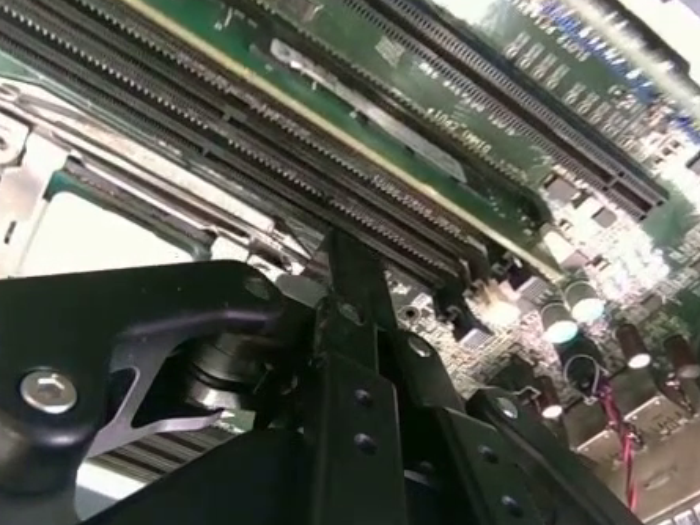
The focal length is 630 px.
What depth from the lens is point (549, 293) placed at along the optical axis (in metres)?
0.177

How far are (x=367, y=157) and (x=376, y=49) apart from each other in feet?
0.079

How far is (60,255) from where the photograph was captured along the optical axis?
0.157 m

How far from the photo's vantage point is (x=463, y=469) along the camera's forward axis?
89mm

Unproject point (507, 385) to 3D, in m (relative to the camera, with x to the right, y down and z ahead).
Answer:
(0.048, 0.038, 0.194)

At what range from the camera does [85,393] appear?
0.072 m

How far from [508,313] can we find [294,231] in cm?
5.8

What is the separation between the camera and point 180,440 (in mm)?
218

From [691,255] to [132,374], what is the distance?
0.148 m

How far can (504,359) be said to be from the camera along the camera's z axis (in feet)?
0.631

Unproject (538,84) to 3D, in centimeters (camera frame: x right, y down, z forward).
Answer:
(4.1, -3.9, 14.2)

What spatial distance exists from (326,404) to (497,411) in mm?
45

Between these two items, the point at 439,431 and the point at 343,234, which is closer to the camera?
the point at 439,431

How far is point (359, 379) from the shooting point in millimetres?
98

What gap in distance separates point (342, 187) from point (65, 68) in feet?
0.224

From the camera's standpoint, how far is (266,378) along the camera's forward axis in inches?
4.60

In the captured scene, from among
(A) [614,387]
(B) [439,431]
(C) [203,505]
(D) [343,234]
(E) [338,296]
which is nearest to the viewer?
(C) [203,505]

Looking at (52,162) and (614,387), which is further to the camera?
(614,387)

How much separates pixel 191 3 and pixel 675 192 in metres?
0.122

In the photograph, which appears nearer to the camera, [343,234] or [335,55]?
[335,55]

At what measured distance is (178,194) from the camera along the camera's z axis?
0.153 m

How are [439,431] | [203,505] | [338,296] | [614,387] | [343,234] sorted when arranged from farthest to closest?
[614,387] > [343,234] > [338,296] > [439,431] > [203,505]

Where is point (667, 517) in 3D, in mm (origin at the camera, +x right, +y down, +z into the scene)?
(90, 73, 179)
